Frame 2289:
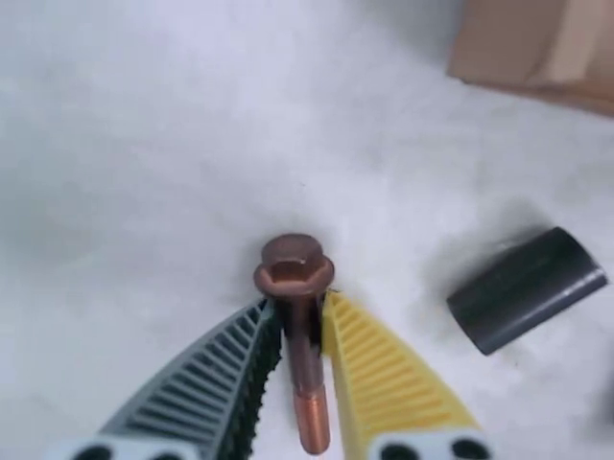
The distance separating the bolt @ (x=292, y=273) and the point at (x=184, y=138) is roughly 0.044 m.
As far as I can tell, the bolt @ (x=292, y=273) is 0.110 m from the camera.
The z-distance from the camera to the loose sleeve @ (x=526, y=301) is 0.105 m.
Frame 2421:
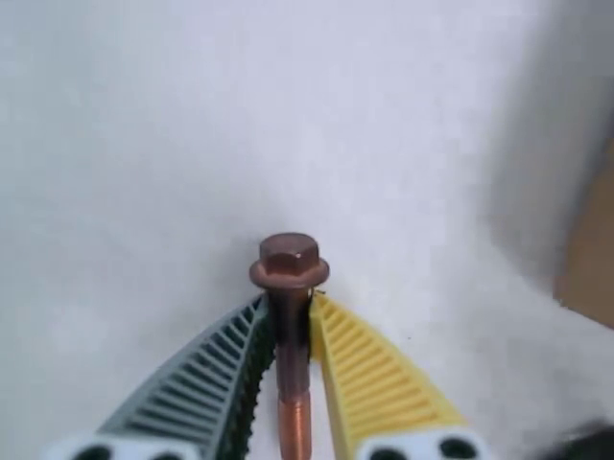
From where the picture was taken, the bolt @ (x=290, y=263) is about 0.105 m away.
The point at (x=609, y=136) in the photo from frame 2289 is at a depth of 0.106 m.
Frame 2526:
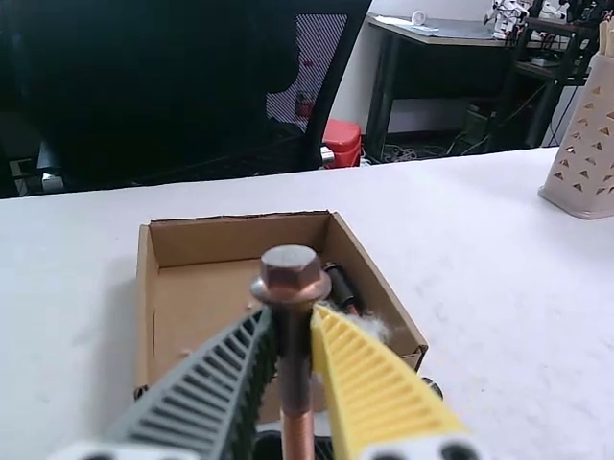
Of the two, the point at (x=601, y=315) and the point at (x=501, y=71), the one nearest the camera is the point at (x=601, y=315).
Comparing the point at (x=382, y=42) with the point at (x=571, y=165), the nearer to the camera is the point at (x=571, y=165).
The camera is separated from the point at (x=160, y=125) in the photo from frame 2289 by 0.109 m.
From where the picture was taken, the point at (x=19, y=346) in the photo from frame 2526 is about 0.284 m away.
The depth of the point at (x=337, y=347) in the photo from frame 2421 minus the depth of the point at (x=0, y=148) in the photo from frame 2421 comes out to -0.029 m.
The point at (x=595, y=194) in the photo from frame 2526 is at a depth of 0.469 m.
